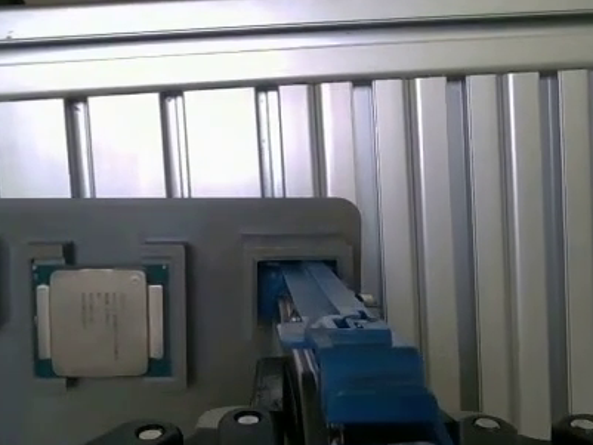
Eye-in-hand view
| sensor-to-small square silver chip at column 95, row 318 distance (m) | 0.22 |
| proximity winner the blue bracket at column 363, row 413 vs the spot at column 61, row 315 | blue bracket at column 363, row 413 |
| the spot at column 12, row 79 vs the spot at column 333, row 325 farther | spot at column 12, row 79 |
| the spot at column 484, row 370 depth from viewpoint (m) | 0.26 |
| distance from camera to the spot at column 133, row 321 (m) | 0.22 |
